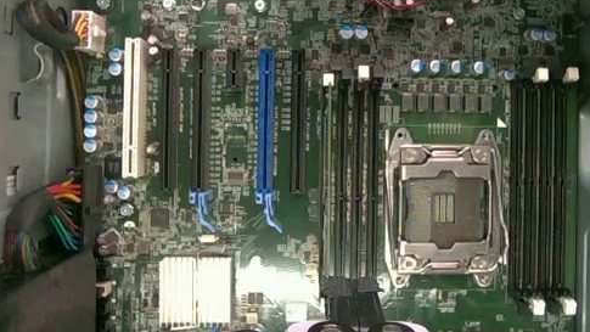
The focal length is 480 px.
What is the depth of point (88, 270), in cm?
27.2
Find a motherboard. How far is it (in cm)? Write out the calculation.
Position in the image: (313, 133)
Edge pixels: (107, 179), (576, 164)
Span in the image = √((576 - 107)² + (179 - 164)²) = 469 px
Physical span ≈ 30.8 cm
Distance from the camera = focal length · physical span / span in the image = 480 · 30.8 / 469 = 31.5 cm
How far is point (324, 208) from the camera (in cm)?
31.0
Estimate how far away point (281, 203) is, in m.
0.312
